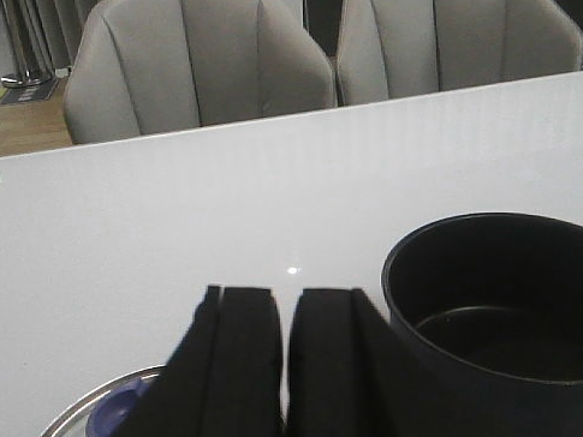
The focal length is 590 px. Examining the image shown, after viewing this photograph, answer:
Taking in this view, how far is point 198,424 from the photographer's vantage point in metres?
0.073

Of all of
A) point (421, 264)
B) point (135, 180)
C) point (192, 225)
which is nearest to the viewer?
point (421, 264)

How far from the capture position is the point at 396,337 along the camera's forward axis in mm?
90

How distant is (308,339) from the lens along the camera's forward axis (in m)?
0.096

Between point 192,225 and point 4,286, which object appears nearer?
point 4,286

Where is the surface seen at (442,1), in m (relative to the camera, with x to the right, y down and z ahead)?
(0.307, -0.440, 1.187)

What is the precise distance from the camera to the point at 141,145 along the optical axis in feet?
2.741

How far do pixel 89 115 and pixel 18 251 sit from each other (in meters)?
0.450

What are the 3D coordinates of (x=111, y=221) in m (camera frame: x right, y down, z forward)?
(-0.202, 0.003, 0.661)

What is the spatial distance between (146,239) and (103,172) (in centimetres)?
19.3

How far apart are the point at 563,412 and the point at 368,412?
27.3 centimetres

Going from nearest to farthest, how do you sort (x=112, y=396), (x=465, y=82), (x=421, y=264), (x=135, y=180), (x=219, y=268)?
(x=112, y=396) → (x=421, y=264) → (x=219, y=268) → (x=135, y=180) → (x=465, y=82)

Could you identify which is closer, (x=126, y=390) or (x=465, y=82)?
(x=126, y=390)

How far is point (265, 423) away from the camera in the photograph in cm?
7.6

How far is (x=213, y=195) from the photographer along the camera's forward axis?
69.6 cm

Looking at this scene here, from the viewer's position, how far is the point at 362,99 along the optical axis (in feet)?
3.666

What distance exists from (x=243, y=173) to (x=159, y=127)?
17.92 inches

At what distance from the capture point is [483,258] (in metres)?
0.454

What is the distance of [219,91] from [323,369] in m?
1.104

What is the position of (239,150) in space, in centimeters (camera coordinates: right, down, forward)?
(-7.1, -9.3, 80.1)

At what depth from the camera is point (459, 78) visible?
3.998ft

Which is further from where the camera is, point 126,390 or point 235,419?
point 126,390

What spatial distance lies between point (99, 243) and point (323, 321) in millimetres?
563
